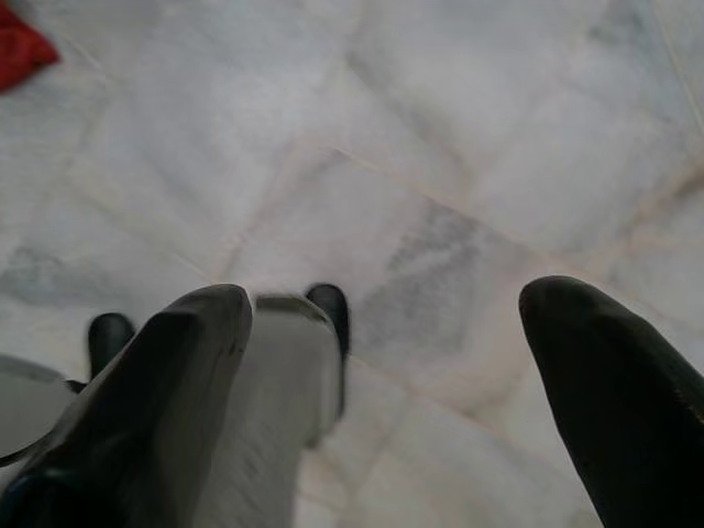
farther of the point at (144, 334) and the point at (468, 355): the point at (468, 355)
camera depth of the point at (386, 381): 62.0 centimetres
the point at (575, 301)/the point at (397, 266) farther from lens: the point at (397, 266)
the point at (575, 301) / the point at (386, 381) distance: 56.1 centimetres
the point at (636, 261) distance from lens: 61.1 centimetres
the point at (381, 183) range from camera: 61.7 centimetres
distance from the point at (636, 261) to the point at (381, 183): 37.2 centimetres
